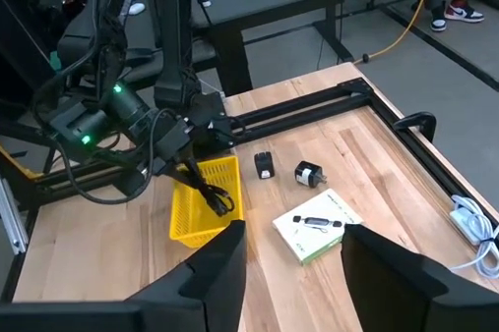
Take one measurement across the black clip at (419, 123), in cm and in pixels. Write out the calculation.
Physical size: about 6.9 cm
Edge pixels: (402, 117), (435, 129)
Size in pixels = sqrt((435 - 402)^2 + (129 - 117)^2) = 35 px
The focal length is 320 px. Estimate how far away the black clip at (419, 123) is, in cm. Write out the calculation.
Distance from the camera = focal length * physical size / size in pixels = 320 * 6.9 / 35 = 63.1 cm
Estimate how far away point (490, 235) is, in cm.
42.1
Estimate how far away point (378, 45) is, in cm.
249.4
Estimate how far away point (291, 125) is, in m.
0.69
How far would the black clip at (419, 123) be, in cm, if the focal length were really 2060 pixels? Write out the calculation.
Distance from the camera = focal length * physical size / size in pixels = 2060 * 6.9 / 35 = 406.1 cm
